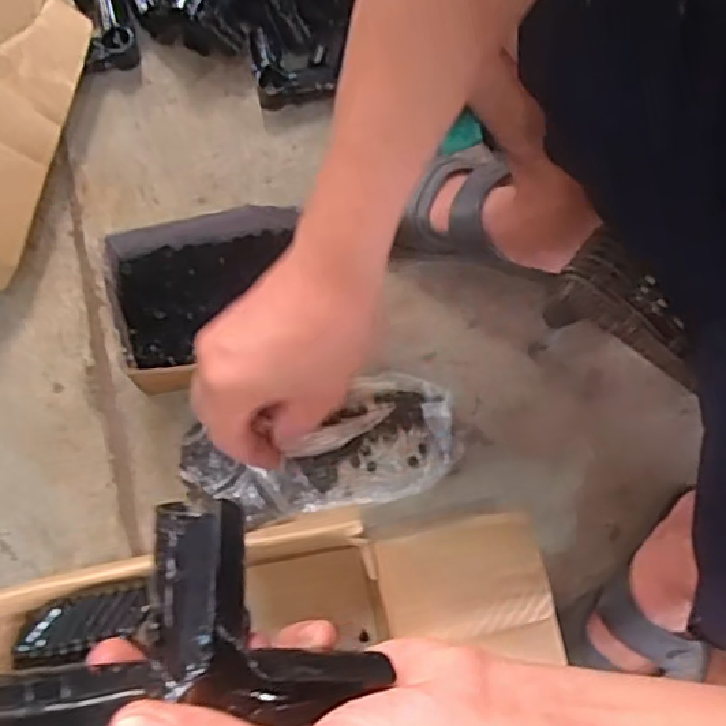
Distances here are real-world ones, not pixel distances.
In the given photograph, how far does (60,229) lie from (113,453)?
0.789ft

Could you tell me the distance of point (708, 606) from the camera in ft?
1.41

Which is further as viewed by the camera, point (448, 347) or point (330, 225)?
point (448, 347)

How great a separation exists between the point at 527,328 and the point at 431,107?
454 millimetres

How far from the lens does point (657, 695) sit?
26.8 centimetres

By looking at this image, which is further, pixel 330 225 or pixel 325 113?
pixel 325 113

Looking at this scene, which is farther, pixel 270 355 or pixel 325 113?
pixel 325 113

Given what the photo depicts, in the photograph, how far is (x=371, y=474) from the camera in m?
0.73

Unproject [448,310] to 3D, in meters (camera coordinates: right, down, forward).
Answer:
(0.086, -0.053, 0.766)

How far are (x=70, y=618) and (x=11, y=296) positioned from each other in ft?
1.06

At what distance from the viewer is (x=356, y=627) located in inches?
26.79

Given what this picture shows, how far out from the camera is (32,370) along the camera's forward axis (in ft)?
2.44

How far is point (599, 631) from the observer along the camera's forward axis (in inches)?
26.00

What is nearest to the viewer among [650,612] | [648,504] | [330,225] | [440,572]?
[330,225]

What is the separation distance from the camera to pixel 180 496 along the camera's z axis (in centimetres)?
70.6

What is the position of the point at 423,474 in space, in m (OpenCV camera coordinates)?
(0.058, 0.106, 0.727)

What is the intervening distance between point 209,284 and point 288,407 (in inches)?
14.32

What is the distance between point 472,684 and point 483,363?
522 millimetres

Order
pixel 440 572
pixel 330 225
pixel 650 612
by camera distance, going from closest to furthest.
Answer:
pixel 330 225 < pixel 440 572 < pixel 650 612

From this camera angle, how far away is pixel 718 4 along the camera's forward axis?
424 millimetres

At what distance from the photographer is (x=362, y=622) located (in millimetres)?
681

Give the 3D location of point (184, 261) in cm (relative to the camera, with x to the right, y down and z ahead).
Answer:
(-17.4, -9.9, 74.3)

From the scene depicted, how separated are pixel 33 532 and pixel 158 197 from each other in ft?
1.16
